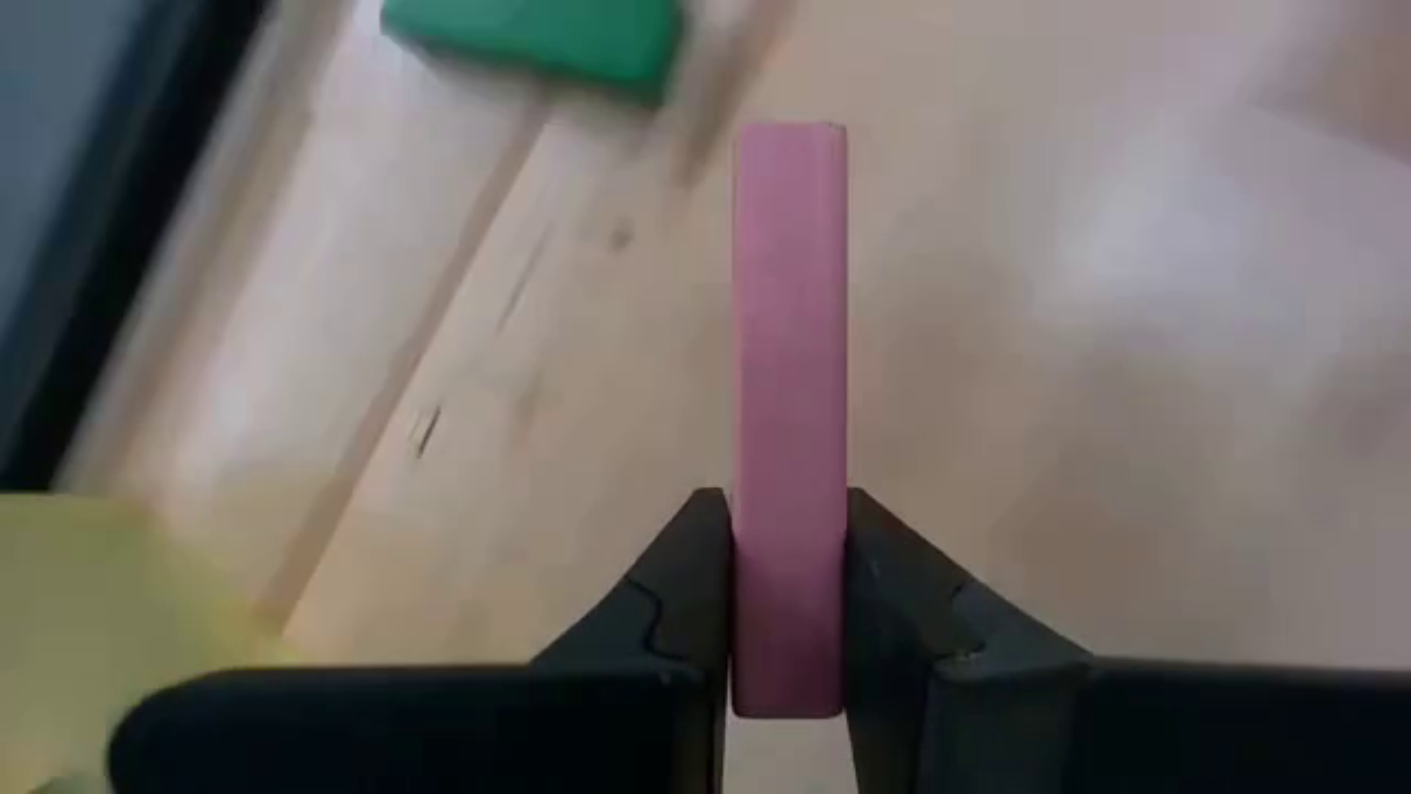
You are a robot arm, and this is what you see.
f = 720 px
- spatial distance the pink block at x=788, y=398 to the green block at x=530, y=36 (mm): 126
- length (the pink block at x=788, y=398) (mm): 69
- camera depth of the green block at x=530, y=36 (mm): 162
